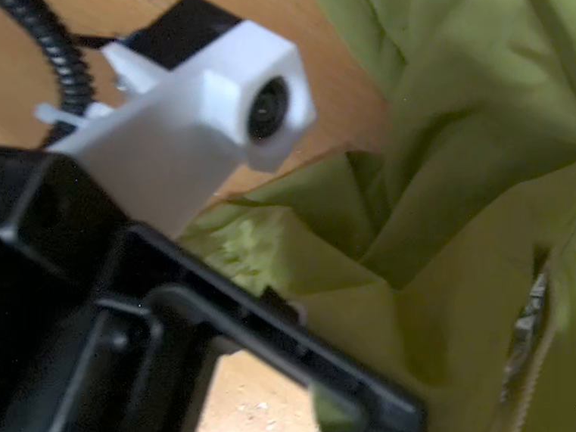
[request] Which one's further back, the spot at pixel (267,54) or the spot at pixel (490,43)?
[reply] the spot at pixel (490,43)
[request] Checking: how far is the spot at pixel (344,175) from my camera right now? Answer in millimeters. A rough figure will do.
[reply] 347 mm
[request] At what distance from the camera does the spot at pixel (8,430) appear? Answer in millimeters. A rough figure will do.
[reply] 98 mm
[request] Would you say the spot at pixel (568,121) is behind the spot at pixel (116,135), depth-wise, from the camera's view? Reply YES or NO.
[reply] YES
